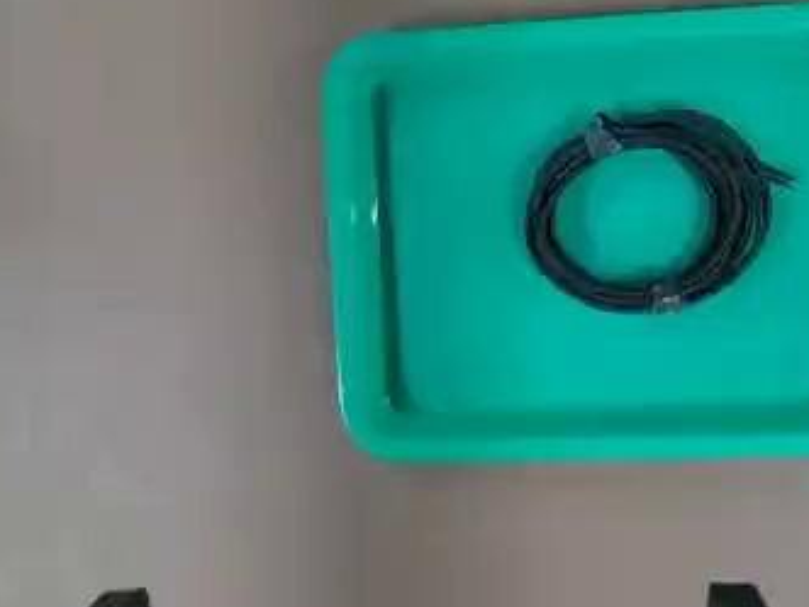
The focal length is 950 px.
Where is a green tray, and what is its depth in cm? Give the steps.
Position in the image: (469, 364)
Edge pixels: (602, 19), (614, 460)
Apparent size = sqrt((614 - 602)**2 + (460 - 19)**2) = 441 px
True size ~ 26.7 cm
Depth = focal length * true size / apparent size = 950 * 26.7 / 441 = 57.5 cm
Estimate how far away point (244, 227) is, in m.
0.619
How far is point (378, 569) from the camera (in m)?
0.621
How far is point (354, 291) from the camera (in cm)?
58.9
